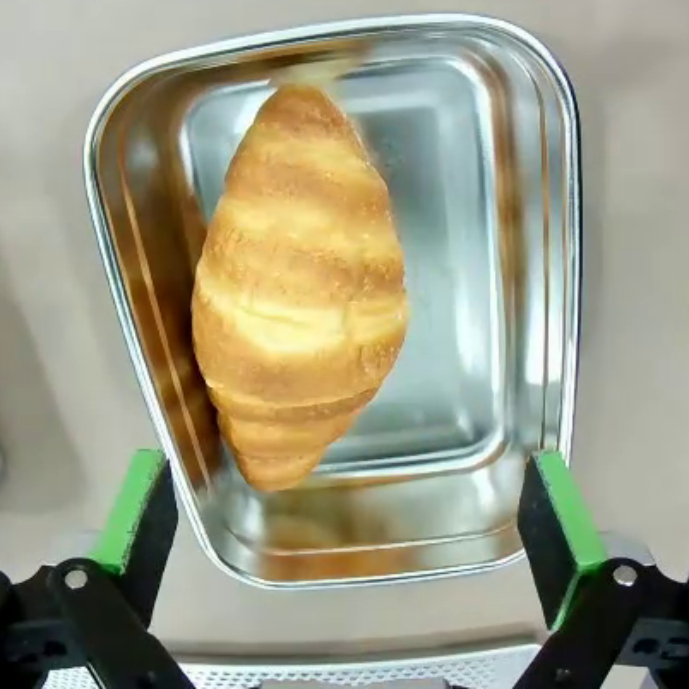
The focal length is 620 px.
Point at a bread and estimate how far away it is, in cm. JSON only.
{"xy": [299, 304], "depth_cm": 17.2}
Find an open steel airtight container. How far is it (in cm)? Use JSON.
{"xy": [552, 227], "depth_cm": 16.6}
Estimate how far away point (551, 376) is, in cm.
18.3
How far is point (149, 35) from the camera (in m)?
0.188
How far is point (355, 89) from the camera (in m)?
0.194
